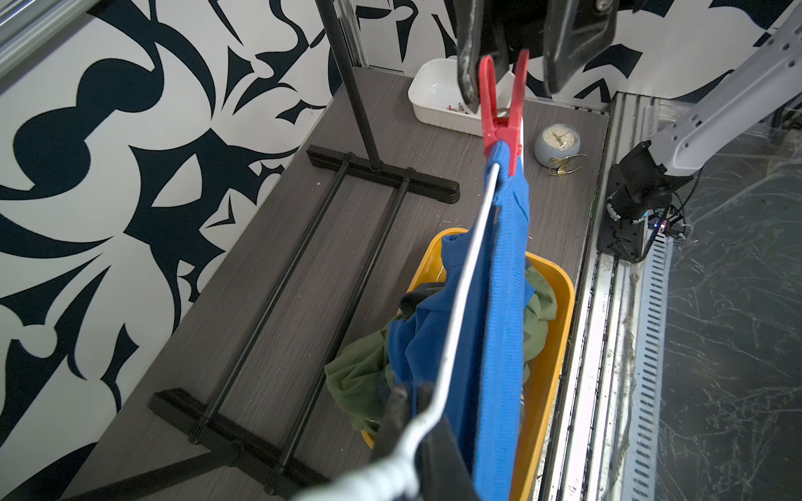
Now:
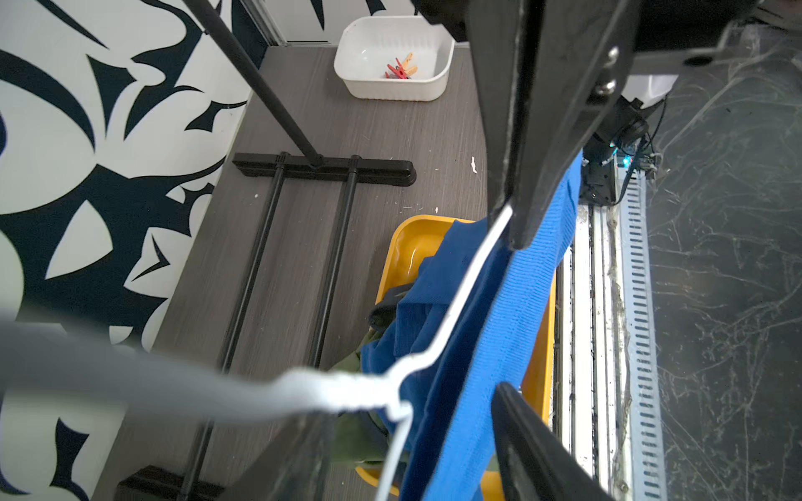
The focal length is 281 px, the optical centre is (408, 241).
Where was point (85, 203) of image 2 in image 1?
[193, 156]
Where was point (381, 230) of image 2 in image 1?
[420, 236]
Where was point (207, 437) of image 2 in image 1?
[233, 378]
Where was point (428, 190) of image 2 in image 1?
[468, 211]
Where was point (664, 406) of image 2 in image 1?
[661, 460]
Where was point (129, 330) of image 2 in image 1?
[192, 268]
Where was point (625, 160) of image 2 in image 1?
[655, 224]
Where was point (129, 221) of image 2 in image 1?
[218, 179]
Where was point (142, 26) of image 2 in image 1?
[269, 33]
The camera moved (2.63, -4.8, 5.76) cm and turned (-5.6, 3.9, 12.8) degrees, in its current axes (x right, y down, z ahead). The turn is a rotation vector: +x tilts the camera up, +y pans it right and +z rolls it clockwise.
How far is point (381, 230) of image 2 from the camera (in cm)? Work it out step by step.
In image 1: (420, 236)
Lens distortion: small
Without the rotation = (420, 236) rotated by (5.6, -3.9, -12.8) degrees = (397, 208)
Disparity in y = 208 − 230 = -22 px
Pixels from centre = 208 − 241 = -33 px
Depth = (focal length × move down − pixels from centre × move ahead) ÷ disparity = (281 × (-4.8) − (-33) × 5.76) ÷ (-22) = (-1348.8 − (-190.08)) ÷ (-22) = -1158.72 ÷ (-22) = 52.7 cm
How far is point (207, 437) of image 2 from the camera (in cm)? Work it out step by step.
In image 1: (233, 378)
Lens distortion: small, but non-square pixels can throw off triangulation
Depth by eye ≈ 44.0 cm
